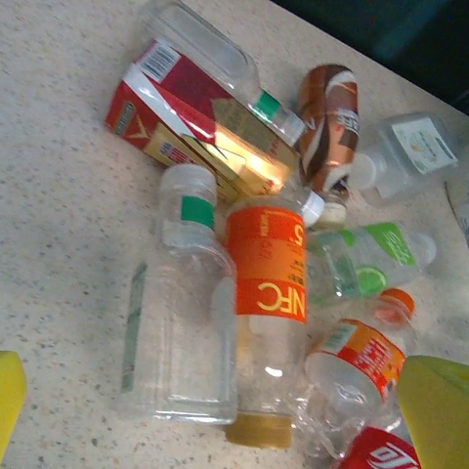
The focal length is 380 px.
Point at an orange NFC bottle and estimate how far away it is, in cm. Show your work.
Location: (265, 225)
Edges: (266, 196), (266, 447)
Size in pixels = 447 − 196 = 251 px
Physical size ≈ 15.6 cm
Depth = focal length × physical size / size in pixels = 380 × 15.6 / 251 = 23.6 cm
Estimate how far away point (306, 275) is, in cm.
26.3
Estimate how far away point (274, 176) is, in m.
0.277
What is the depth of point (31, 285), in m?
0.229
